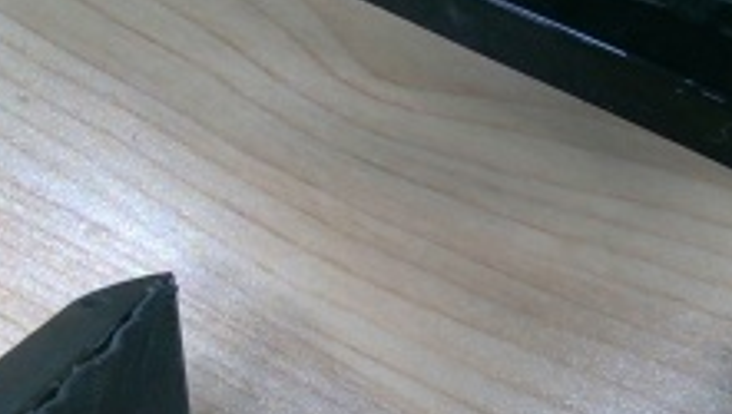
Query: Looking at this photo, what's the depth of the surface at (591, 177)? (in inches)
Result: approximately 4.6 inches
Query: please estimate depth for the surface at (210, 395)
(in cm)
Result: approximately 10.3 centimeters
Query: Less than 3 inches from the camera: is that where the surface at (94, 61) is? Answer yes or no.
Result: no
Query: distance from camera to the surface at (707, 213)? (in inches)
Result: approximately 4.3 inches
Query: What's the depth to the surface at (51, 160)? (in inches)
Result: approximately 5.1 inches
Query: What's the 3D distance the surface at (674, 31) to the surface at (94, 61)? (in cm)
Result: approximately 10.2 centimeters
